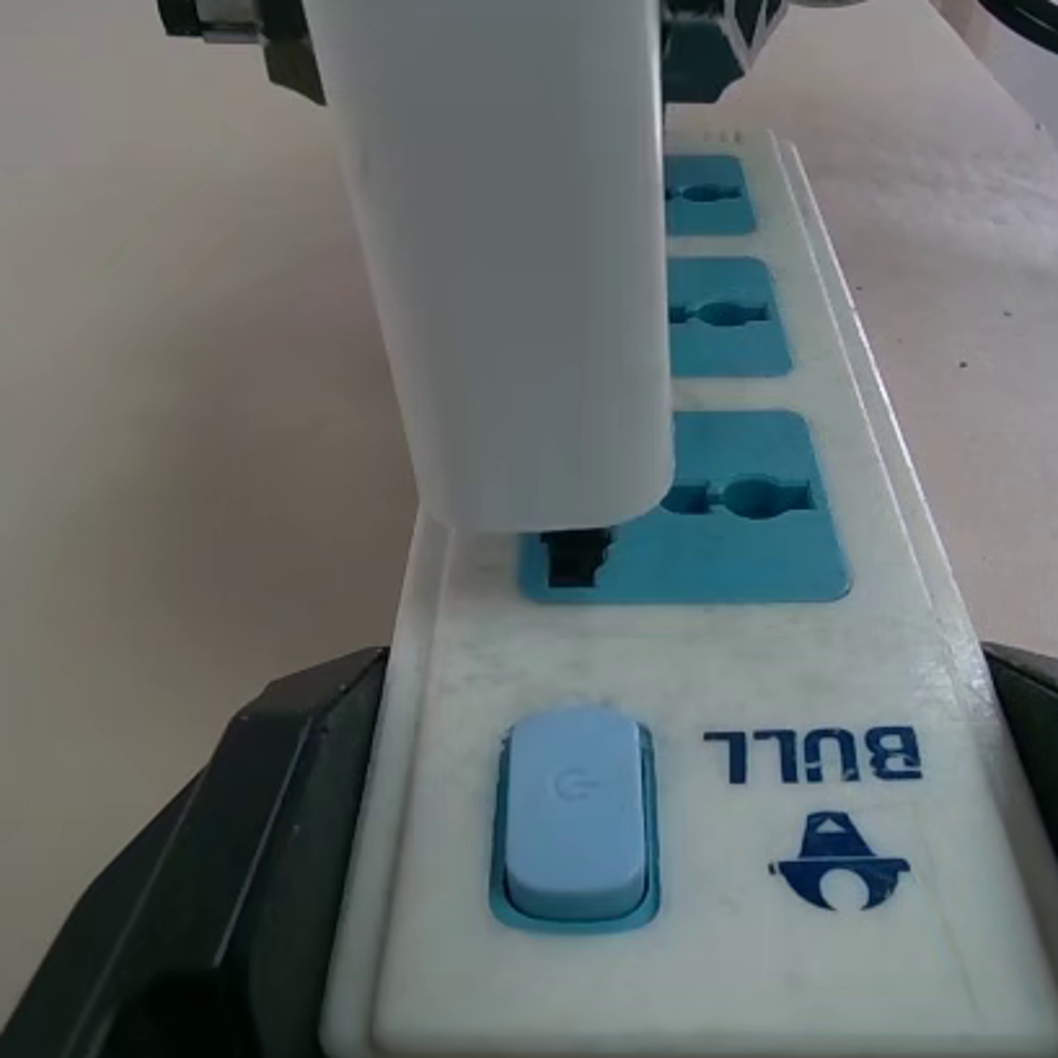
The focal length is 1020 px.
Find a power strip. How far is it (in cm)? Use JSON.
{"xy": [852, 986], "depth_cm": 7.0}
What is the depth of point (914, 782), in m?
0.082
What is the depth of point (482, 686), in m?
0.091
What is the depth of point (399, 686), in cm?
9.1
